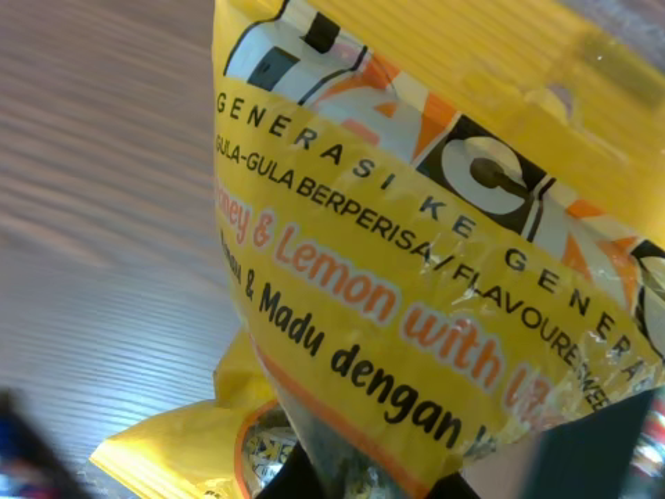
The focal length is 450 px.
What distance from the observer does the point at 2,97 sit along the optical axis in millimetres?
254

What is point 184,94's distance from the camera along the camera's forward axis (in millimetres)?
269

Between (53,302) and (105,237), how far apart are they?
47mm

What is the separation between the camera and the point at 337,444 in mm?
63

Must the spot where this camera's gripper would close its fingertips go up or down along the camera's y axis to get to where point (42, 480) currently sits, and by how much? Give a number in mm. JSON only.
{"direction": "down", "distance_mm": 93}

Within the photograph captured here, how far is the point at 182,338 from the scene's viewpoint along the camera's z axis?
278 millimetres

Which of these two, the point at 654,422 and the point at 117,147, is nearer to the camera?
the point at 117,147

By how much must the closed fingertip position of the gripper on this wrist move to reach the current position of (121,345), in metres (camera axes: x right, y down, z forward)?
(-0.130, 0.023, 0.178)

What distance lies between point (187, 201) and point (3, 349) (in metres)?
0.13

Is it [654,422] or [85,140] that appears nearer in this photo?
[85,140]

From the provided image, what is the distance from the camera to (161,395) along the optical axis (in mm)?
279

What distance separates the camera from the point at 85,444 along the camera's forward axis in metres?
0.27

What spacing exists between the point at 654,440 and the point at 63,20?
0.47 m

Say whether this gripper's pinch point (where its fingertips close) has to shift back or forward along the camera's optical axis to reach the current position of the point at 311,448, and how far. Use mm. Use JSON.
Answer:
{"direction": "back", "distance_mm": 30}

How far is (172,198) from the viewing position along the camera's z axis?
272mm

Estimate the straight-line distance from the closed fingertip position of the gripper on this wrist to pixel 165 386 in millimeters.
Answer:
218

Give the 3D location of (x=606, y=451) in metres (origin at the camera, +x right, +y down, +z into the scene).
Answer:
(0.190, 0.140, 0.296)

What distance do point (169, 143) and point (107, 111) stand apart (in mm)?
37

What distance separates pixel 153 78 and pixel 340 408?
0.847ft

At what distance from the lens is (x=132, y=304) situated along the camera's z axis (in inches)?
10.72

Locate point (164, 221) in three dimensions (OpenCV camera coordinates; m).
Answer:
(-0.098, -0.017, 0.272)

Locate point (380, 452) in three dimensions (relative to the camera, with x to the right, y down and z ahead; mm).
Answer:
(7, 28, 61)

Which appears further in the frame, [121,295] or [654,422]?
[654,422]

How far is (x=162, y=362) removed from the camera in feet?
0.91

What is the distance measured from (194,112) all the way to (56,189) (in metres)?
0.09
